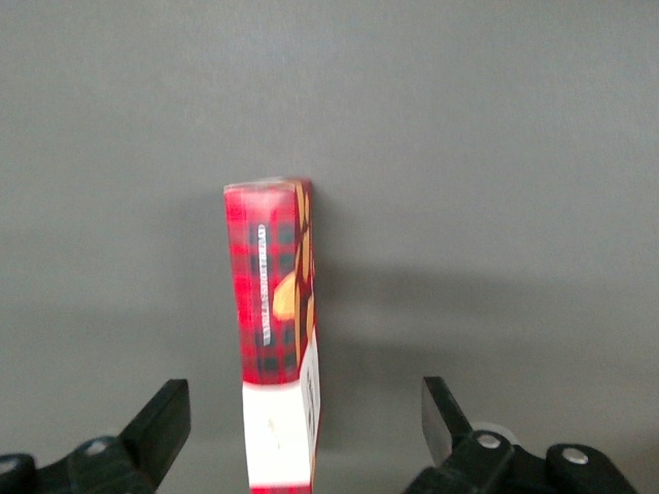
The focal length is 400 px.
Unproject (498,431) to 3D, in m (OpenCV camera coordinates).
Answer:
(0.148, 0.160, 0.354)

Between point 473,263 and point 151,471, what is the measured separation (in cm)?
27.5

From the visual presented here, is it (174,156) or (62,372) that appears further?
(62,372)

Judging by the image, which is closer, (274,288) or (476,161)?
(274,288)

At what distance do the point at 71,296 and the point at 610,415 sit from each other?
1.566ft

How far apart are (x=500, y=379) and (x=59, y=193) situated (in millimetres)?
397

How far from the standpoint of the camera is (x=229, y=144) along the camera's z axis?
30.8 centimetres

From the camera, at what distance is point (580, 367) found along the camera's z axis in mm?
345

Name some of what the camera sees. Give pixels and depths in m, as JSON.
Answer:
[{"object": "red cookie box", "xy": [274, 308], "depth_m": 0.231}]

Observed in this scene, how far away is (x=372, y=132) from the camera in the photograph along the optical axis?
0.307 m

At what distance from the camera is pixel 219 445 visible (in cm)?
35.7

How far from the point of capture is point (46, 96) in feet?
0.983

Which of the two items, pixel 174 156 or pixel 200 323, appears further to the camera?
pixel 200 323

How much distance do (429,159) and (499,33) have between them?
0.339 feet

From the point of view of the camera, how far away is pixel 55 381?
1.129 feet

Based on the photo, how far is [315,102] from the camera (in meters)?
0.302

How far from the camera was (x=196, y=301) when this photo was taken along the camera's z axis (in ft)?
1.087

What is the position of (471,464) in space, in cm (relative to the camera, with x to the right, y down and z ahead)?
(3.3, 5.0, 9.4)
